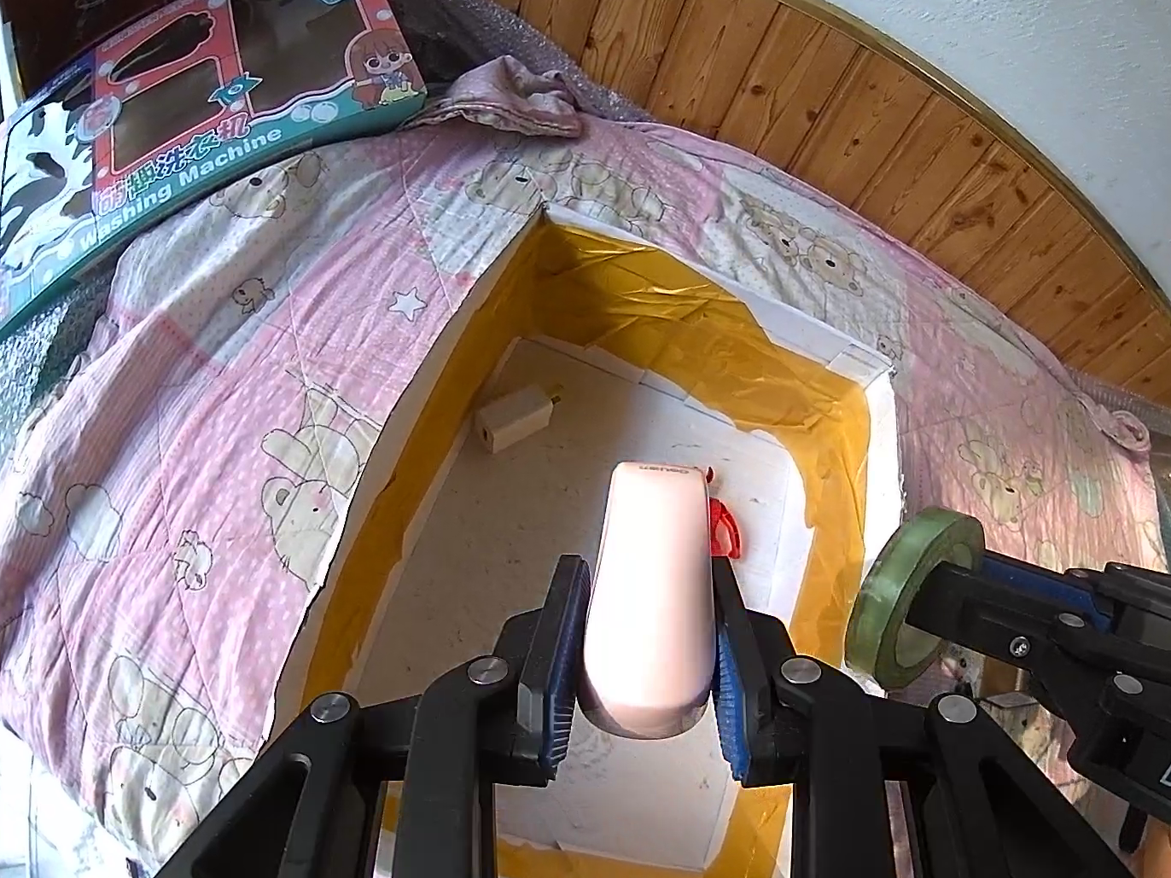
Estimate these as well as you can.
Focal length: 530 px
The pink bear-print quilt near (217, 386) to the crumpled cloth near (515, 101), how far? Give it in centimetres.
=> about 36.6 cm
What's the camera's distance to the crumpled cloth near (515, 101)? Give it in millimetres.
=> about 420 mm
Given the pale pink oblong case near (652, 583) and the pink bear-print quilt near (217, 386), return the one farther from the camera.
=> the pink bear-print quilt
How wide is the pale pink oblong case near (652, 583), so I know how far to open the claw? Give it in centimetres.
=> about 2.5 cm
